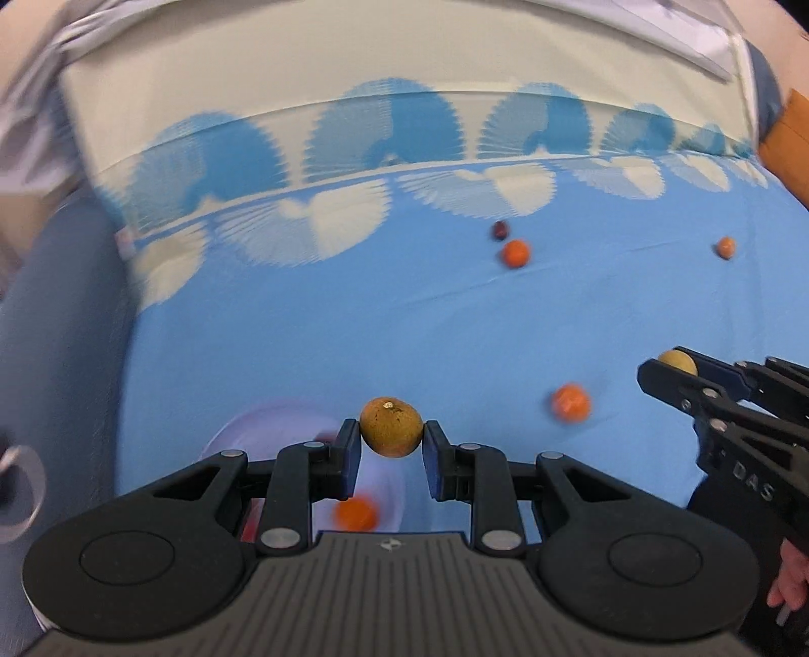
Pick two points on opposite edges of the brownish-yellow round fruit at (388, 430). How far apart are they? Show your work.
Physical span: about 2.3 cm
Opposite edges: (377, 454), (403, 401)
Span in the image = sqrt((403 - 377)^2 + (454 - 401)^2) = 59 px
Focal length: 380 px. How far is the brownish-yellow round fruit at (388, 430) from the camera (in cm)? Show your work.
Depth = focal length * physical span / span in the image = 380 * 2.3 / 59 = 14.8 cm
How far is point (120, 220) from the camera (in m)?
0.455
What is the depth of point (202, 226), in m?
0.525
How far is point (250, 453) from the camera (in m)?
0.331
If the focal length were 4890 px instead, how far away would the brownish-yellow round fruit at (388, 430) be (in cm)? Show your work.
Depth = focal length * physical span / span in the image = 4890 * 2.3 / 59 = 190.6 cm
